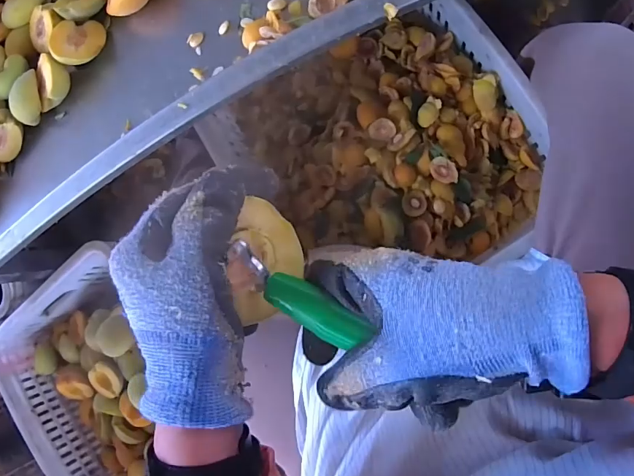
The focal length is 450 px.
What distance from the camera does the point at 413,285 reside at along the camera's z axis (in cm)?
17.9

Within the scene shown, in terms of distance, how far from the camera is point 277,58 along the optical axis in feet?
1.049

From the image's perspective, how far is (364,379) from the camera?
18.4 cm

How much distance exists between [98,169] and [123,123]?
0.077 meters

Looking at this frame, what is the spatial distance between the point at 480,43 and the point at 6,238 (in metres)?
0.563

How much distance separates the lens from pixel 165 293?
0.619ft

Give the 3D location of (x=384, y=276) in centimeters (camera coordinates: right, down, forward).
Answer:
(2.9, 1.6, 18.8)

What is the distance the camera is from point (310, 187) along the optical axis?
0.568 meters

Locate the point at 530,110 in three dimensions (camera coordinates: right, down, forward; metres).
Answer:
(0.247, -0.150, 0.463)

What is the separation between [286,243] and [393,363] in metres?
0.091

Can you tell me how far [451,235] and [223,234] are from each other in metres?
0.367

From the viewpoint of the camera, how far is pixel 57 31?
0.378 meters

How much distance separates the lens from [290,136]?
613mm

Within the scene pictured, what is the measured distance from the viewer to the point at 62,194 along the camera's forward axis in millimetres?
361

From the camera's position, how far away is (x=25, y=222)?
1.223ft

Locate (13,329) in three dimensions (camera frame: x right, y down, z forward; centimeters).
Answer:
(-50.3, 14.4, 60.8)
